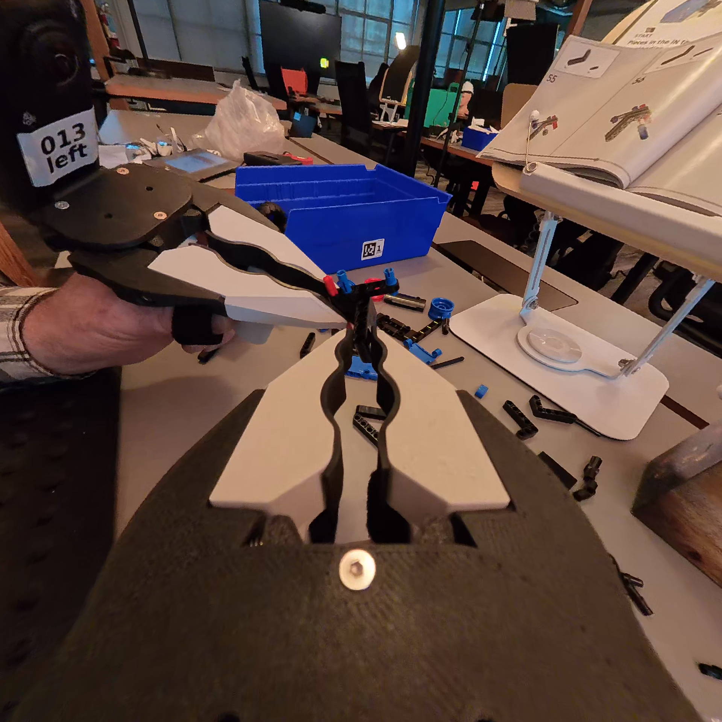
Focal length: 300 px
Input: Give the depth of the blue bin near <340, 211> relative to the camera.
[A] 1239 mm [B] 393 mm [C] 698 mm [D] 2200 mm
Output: B
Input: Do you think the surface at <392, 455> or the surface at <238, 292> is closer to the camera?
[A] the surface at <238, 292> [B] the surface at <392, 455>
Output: B
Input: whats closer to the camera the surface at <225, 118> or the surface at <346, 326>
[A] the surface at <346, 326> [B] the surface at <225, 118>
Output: A
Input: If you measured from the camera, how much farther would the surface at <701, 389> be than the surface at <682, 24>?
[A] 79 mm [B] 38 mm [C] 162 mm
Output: A
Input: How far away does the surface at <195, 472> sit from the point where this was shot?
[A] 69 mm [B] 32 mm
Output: A
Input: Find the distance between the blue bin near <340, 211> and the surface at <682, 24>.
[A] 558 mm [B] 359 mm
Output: B
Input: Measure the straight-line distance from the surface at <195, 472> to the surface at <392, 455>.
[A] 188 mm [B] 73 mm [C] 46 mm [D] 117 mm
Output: C
